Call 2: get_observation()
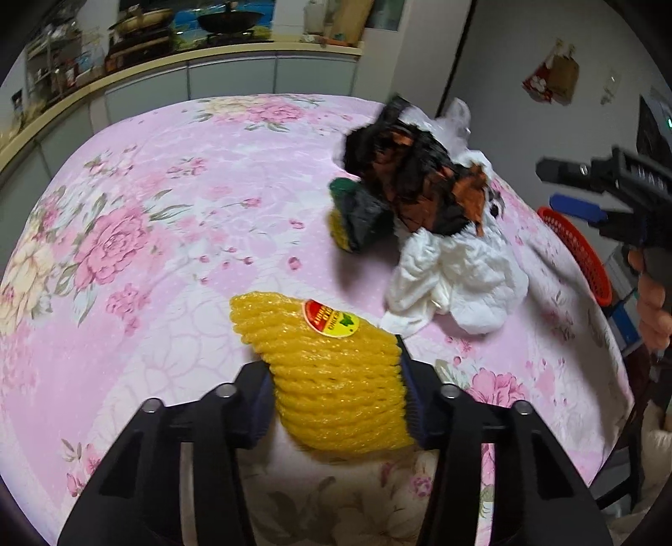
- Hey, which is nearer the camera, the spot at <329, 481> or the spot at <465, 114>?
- the spot at <329, 481>
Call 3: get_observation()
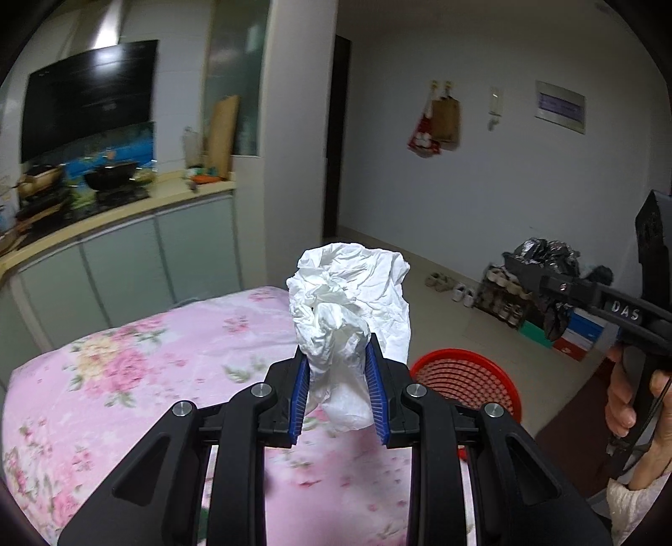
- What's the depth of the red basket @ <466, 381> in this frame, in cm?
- 41.0 centimetres
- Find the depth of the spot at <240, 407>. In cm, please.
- 6.6 centimetres
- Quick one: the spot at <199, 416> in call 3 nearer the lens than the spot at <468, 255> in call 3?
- yes
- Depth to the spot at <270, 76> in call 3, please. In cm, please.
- 69.5 centimetres
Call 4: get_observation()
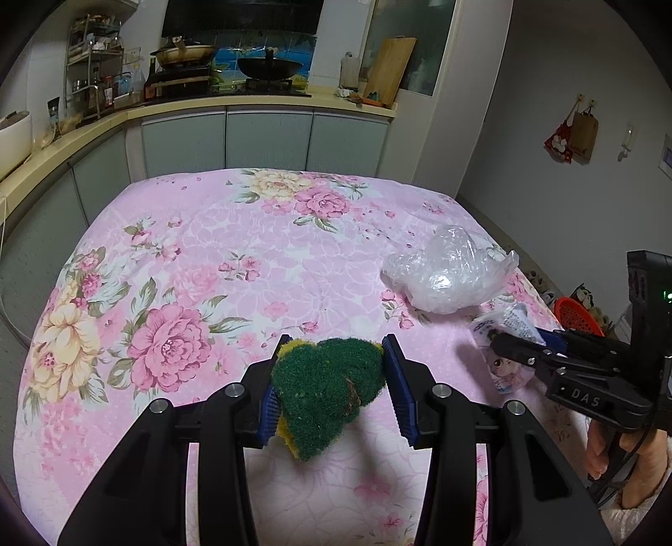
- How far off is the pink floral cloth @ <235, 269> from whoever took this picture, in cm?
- 23.9 centimetres
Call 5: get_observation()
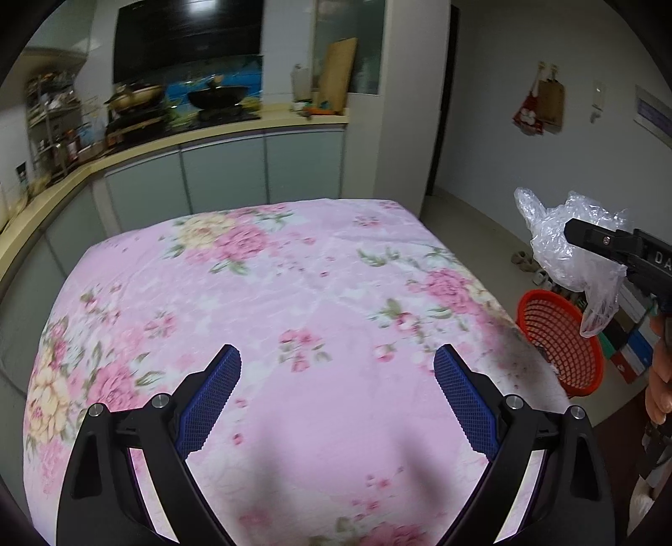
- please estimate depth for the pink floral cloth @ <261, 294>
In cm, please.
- 28.9 centimetres
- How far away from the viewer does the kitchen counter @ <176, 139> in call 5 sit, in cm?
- 76.9 centimetres
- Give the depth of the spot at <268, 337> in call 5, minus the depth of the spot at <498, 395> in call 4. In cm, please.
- 6.4 centimetres
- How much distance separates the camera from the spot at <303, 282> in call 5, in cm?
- 30.8 centimetres
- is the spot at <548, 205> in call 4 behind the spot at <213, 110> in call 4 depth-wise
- yes
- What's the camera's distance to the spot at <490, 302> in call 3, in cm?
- 156.3 centimetres
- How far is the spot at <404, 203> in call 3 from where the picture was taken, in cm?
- 204.1 centimetres
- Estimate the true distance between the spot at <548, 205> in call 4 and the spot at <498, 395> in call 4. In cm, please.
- 209.8 centimetres
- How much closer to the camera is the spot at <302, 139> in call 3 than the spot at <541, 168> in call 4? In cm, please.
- 49.4 centimetres
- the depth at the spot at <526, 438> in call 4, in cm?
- 4.7 centimetres
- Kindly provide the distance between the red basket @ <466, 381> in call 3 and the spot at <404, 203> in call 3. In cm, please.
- 185.4 centimetres
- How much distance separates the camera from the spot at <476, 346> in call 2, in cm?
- 13.8 centimetres
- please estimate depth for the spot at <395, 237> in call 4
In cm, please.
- 33.3 centimetres
